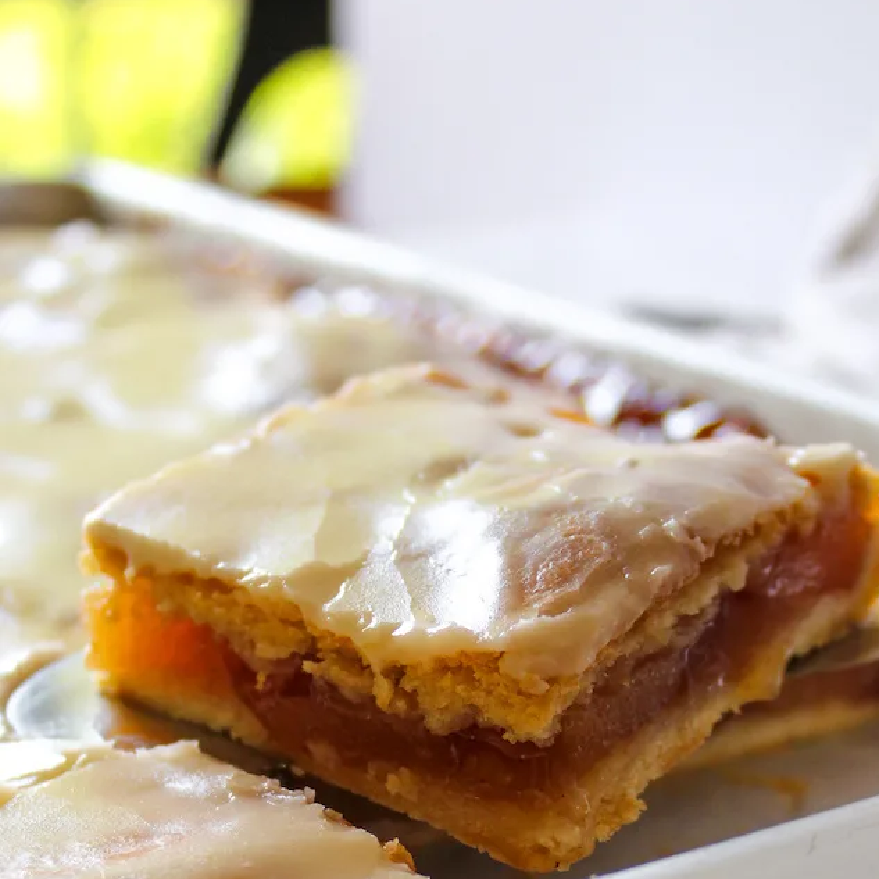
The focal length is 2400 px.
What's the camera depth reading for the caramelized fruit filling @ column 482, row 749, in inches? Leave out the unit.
10

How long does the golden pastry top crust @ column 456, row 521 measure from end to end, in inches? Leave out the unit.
3

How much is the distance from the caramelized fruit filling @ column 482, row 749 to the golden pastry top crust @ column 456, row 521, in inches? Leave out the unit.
1

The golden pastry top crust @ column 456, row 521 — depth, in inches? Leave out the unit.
10

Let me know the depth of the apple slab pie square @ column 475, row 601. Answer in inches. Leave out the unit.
10

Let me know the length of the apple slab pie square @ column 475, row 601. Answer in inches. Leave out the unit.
3

